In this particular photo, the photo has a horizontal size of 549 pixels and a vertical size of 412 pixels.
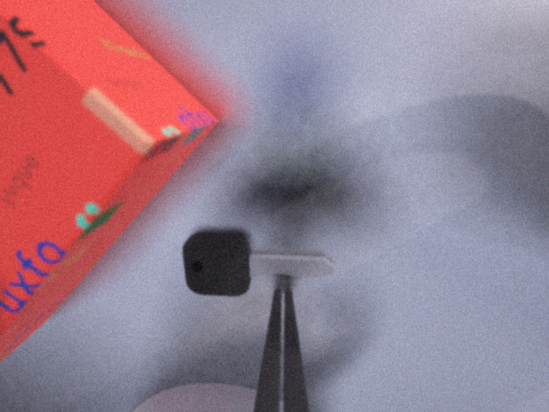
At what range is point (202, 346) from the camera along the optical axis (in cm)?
10.9

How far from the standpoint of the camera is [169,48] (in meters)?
0.076

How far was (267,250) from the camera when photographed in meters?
0.094

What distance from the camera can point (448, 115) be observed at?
0.077 metres

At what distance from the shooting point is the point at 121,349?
0.368 ft

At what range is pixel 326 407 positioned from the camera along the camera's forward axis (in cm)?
11.5

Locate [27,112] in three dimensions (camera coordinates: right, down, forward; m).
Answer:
(-0.036, -0.013, 0.044)

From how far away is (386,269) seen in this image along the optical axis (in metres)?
0.093

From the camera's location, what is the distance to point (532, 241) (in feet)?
0.285
